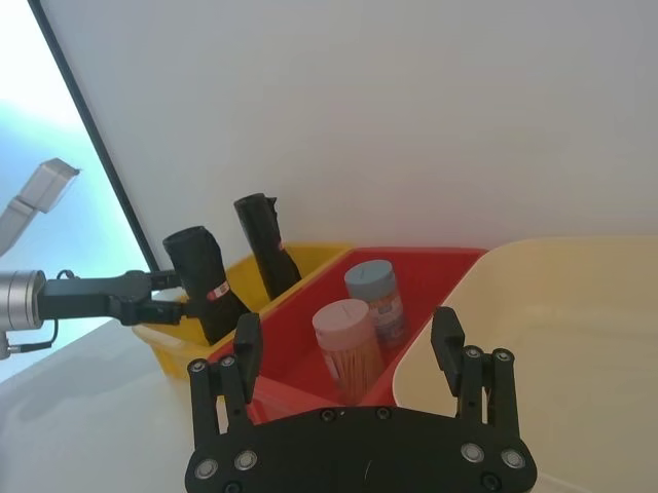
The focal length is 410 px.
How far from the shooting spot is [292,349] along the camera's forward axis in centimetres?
41.1

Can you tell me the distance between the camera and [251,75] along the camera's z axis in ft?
1.700

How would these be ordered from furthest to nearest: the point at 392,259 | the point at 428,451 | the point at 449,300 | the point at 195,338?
the point at 195,338 > the point at 392,259 > the point at 449,300 > the point at 428,451

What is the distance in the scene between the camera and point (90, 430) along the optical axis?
42.0cm

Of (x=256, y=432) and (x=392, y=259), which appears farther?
(x=392, y=259)

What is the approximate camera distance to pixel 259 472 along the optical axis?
0.100 m

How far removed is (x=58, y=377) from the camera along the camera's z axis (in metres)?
0.551

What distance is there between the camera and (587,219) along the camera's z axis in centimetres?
35.7

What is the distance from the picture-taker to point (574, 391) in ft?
0.959

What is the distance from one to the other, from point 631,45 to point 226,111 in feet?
1.524

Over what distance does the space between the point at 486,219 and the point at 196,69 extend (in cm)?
44.5

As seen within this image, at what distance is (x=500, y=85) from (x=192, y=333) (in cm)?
44.7

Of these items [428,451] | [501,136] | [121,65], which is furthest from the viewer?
[121,65]

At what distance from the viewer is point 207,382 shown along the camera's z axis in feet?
0.460

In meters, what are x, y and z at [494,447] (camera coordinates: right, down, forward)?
(0.042, 0.052, 0.104)

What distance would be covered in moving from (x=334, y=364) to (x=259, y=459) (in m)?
0.228

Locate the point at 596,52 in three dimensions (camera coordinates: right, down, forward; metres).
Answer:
(0.198, -0.144, 0.298)

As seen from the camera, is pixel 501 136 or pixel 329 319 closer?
pixel 329 319

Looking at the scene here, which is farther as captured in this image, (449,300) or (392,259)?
(392,259)

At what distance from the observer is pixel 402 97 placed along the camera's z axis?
0.413m

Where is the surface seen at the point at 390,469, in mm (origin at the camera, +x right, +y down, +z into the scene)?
(15, 56, 100)

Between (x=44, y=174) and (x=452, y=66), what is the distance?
1.214ft

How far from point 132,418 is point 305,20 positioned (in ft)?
1.532
